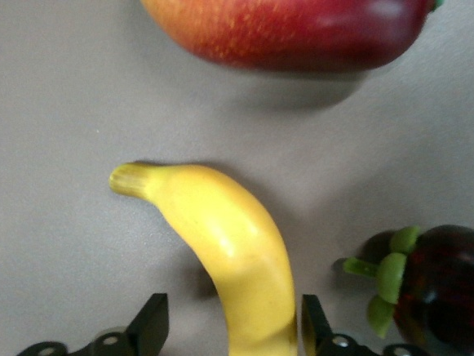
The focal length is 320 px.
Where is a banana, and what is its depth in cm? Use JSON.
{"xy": [236, 261], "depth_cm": 13.9}
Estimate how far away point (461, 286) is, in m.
0.12
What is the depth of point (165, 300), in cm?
15.5
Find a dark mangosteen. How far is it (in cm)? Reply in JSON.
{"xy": [455, 298], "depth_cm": 12.0}
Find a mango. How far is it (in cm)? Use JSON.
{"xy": [284, 28], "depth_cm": 11.3}
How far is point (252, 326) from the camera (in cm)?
14.0
